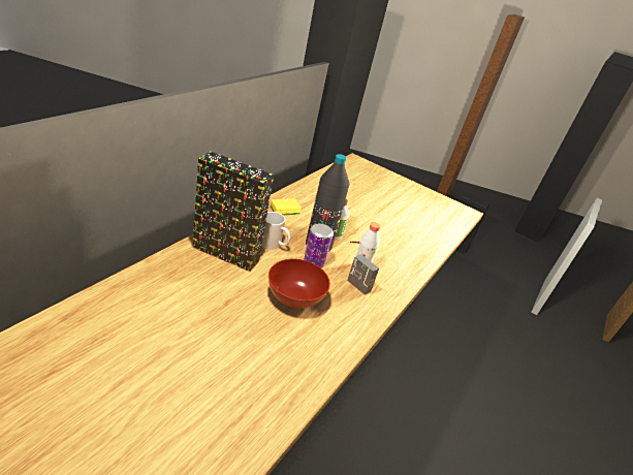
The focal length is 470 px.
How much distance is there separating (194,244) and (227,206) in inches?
7.55

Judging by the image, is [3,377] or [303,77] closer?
[3,377]

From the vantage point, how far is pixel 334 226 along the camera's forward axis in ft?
4.63

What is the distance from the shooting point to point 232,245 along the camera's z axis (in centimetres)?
129.1

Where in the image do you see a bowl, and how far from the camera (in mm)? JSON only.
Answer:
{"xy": [298, 283], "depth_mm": 1306}

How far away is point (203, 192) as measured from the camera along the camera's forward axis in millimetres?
1237

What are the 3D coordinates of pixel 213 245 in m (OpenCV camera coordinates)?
(-0.292, 0.022, 1.318)

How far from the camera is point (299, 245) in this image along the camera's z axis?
1469 mm

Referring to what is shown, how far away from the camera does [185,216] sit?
1696mm

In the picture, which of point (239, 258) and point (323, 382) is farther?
point (239, 258)

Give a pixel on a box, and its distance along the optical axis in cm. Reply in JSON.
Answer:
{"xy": [230, 210], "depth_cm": 123.3}

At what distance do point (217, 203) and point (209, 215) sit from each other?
0.05 m

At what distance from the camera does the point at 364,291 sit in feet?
4.38

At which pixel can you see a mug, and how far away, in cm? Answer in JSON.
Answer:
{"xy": [275, 231], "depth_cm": 138.3}

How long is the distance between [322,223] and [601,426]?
5.939 ft

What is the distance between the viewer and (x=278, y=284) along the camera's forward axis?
4.188 ft

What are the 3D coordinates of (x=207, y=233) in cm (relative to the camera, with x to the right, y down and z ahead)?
(-30.7, -1.0, 130.5)

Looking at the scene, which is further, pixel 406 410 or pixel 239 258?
pixel 406 410

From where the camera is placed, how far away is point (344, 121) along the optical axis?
2.52 meters

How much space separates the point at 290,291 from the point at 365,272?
0.21 meters

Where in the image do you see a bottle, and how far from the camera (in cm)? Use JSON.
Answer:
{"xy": [330, 197], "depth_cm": 134.4}
